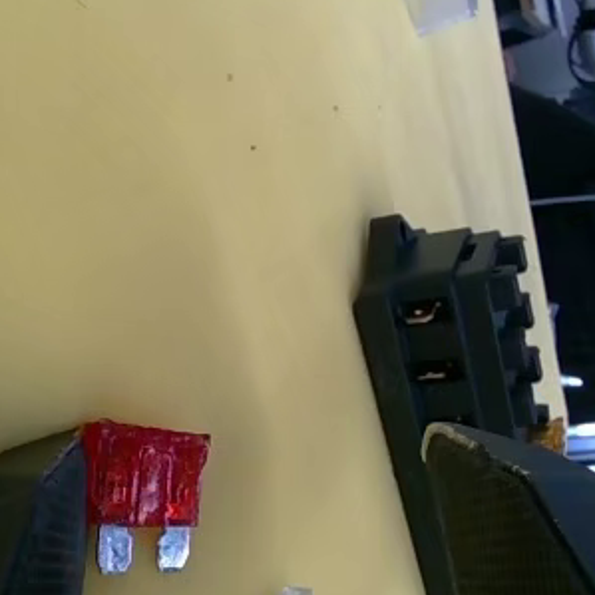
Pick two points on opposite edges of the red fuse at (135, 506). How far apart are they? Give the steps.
Real size ~ 1.7 cm
Edges: (126, 570), (147, 428)
Apparent size = sqrt((147 - 126)**2 + (570 - 428)**2) = 144 px
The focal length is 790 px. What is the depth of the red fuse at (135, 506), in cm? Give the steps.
Distance = focal length * real size / apparent size = 790 * 1.7 / 144 = 9.3 cm
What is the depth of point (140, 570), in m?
0.097
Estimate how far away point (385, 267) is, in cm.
17.7
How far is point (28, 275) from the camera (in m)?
0.086
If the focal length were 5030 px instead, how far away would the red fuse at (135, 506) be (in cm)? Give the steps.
Distance = focal length * real size / apparent size = 5030 * 1.7 / 144 = 59.4 cm
